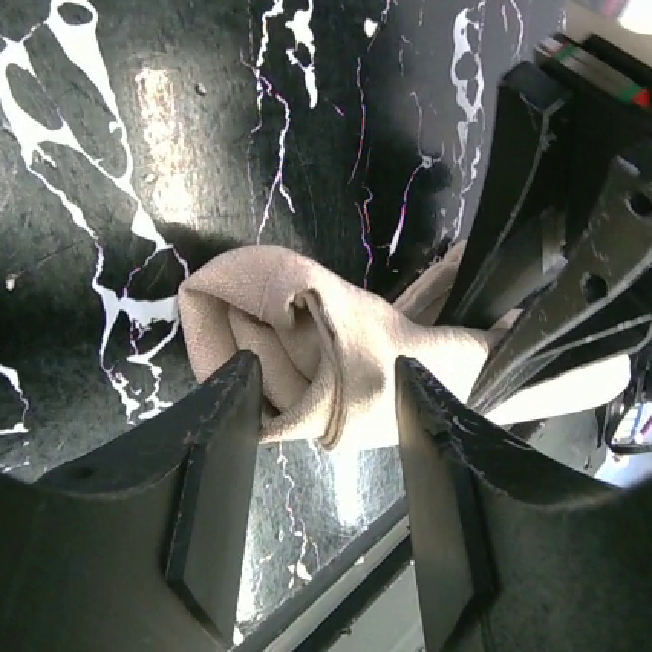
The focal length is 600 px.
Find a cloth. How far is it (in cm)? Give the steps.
Pixel: (328, 342)
Endpoints: (334, 274), (335, 445)
Span in pixels = √((335 − 334)² + (445 − 274)²) = 171 px
Physical span ≈ 4.6 cm
Depth = focal length × physical span / span in pixels = 600 × 4.6 / 171 = 16.1 cm
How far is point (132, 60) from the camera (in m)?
0.134
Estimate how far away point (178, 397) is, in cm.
16.4
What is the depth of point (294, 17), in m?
0.166
